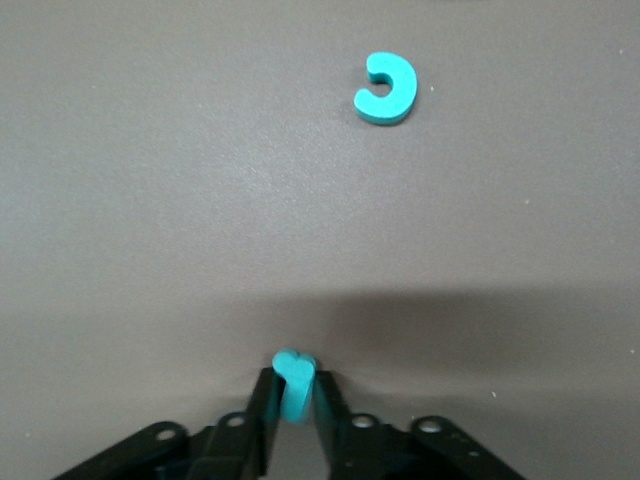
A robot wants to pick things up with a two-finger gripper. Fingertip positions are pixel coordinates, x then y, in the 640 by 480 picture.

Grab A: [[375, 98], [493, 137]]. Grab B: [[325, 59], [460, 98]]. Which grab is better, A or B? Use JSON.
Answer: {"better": "B", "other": "finger_hits_object"}

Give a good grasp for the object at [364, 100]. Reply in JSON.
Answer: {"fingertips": [[334, 75], [440, 110]]}

